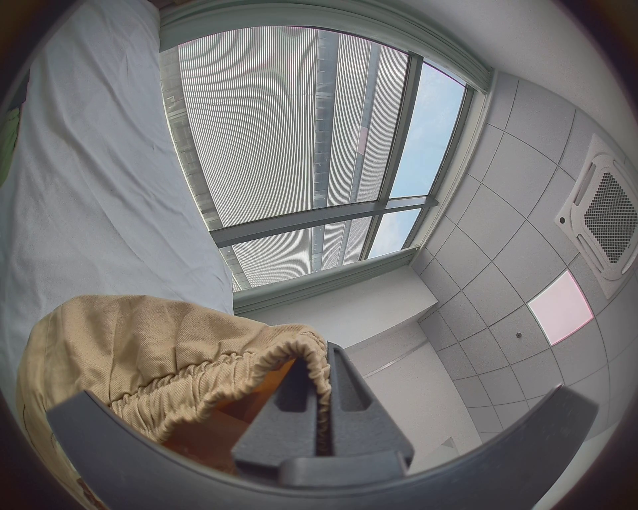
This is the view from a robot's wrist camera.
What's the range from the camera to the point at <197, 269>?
79.9 cm
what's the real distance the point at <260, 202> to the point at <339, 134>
80.7 cm
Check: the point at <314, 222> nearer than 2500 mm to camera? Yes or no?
yes
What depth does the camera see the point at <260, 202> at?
130.8 cm
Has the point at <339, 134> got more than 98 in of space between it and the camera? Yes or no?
no
